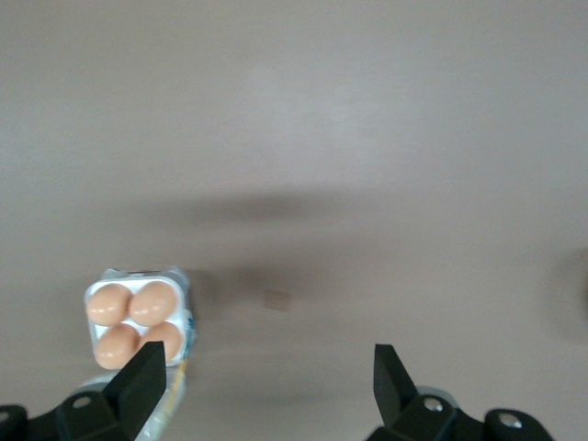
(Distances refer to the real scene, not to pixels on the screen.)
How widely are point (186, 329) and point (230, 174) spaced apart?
0.175 m

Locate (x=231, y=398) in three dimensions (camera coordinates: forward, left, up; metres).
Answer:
(0.429, 0.078, -0.214)

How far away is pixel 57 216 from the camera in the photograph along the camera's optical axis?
15.36 inches

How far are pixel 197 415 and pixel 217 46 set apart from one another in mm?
425

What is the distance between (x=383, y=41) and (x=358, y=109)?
71 millimetres

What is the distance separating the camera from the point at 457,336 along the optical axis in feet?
1.367

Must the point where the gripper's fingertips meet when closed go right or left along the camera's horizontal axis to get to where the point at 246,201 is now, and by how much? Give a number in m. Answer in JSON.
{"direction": "left", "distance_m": 0.043}

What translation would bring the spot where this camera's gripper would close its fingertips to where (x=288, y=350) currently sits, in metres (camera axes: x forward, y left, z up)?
(0.254, -0.001, -0.092)

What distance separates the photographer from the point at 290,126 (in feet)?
1.230

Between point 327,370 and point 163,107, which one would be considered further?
point 327,370

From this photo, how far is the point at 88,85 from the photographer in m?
0.367

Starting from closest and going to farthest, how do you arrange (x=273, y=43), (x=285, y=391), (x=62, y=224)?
(x=273, y=43)
(x=62, y=224)
(x=285, y=391)

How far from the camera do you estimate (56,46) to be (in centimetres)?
36.0

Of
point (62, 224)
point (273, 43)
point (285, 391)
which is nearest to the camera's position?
point (273, 43)

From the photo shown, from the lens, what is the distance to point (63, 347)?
0.417m

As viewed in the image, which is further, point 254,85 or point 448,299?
point 448,299

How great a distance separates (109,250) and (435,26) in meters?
0.422

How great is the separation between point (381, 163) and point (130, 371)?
320mm

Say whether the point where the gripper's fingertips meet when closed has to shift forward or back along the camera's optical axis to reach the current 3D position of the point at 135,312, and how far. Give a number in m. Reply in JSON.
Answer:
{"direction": "forward", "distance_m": 0.190}

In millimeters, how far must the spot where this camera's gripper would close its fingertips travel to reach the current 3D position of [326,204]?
243

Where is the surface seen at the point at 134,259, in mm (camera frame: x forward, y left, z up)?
(399, 182, -42)

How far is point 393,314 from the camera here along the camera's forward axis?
0.411 m

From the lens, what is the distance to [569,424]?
437 millimetres

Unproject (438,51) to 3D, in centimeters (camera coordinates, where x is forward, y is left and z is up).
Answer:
(36.3, -14.6, 17.5)

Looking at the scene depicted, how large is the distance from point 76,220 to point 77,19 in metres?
0.208

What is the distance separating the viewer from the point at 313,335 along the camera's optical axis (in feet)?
1.362

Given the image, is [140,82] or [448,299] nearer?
[140,82]
